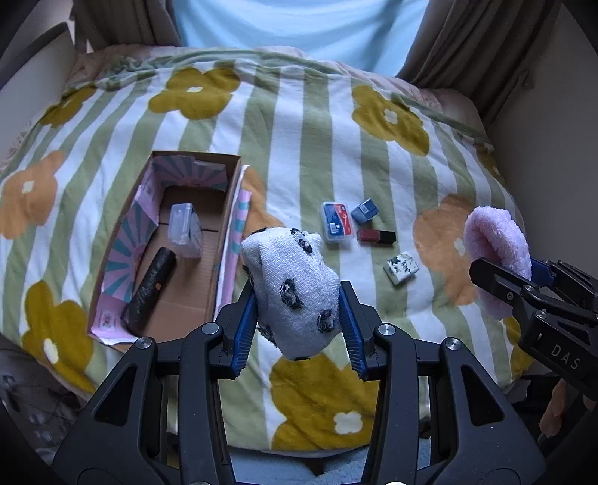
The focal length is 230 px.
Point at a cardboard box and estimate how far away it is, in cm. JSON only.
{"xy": [224, 231], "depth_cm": 28.2}
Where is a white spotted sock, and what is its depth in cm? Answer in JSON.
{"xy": [295, 283], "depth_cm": 10.2}
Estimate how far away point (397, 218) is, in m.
0.47
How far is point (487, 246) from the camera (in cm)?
13.8
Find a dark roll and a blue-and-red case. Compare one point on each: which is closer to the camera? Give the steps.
Dark roll: pixel (151, 291), depth ≈ 28.8 cm
Blue-and-red case: pixel (336, 221), depth ≈ 41.1 cm
Comparison: 28.8 < 41.1
Closer: dark roll
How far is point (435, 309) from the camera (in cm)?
38.8
